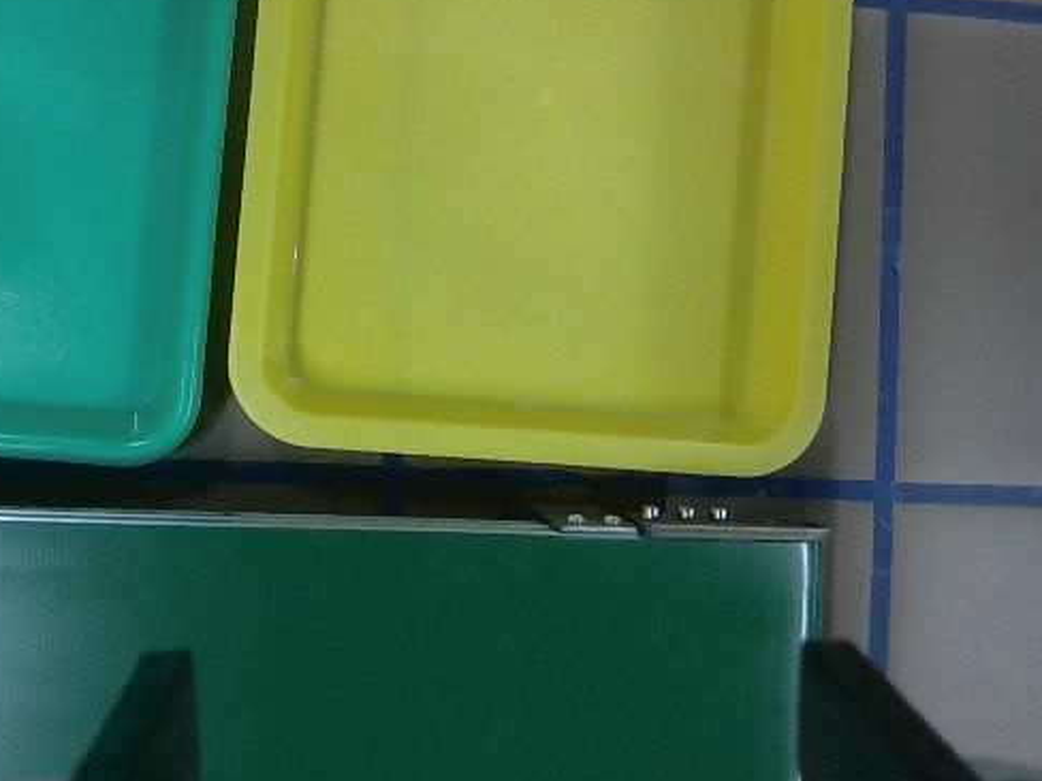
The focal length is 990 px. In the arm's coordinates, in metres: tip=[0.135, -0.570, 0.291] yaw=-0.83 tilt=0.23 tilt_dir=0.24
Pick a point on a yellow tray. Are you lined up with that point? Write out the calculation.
Yellow tray: at (547, 150)
Spot straight below the gripper: (376, 494)
Error right in the image ~ 0.081 m
Error up in the image ~ 0.155 m
Image right, in the arm's axes = (cos(yaw), sin(yaw)) = (cos(-0.83), sin(-0.83)) = (0.675, -0.738)
Image up, in the arm's axes = (-sin(yaw), cos(yaw)) = (0.738, 0.675)
Move = error right * image right + error up * image up = 0.081 * (0.675, -0.738) + 0.155 * (0.738, 0.675) = (0.169, 0.045) m
New position = tip + move = (0.135, -0.570) + (0.169, 0.045) = (0.304, -0.525) m
Length of the move = sqrt(0.169**2 + 0.045**2) = 0.175 m
Lined up (within 0.02 m)? 0.175 >= 0.02, so no
